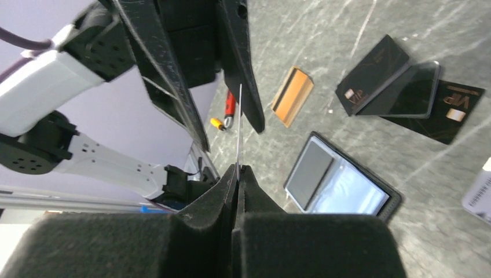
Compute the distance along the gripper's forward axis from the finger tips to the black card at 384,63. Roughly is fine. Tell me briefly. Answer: Estimated 169 millimeters.
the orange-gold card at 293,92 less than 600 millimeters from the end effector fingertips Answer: Yes
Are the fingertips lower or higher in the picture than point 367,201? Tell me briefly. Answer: In the picture, the fingertips appear higher than point 367,201.
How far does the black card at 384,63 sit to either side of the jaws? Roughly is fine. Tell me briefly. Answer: Best guess: 160 millimeters right.
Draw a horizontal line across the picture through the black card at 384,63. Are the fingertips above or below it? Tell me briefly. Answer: The fingertips appear below the black card at 384,63 in the picture.
